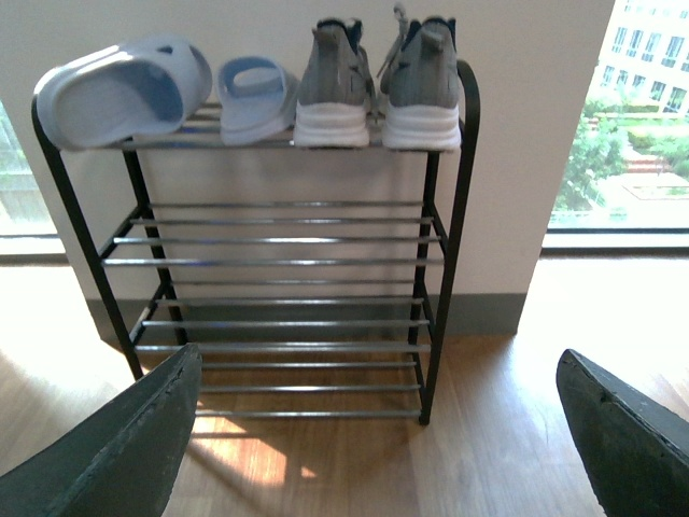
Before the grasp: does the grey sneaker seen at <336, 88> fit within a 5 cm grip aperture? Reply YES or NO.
NO.
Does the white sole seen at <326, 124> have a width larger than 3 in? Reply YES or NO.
NO.
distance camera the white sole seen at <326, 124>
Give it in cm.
It's 49.3 cm away.
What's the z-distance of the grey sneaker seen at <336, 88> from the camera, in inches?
Approximately 18.6 in.
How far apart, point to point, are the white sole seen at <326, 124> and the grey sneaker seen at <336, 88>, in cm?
The distance is about 4.1 cm.
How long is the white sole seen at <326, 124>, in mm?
It comes to about 81 mm.
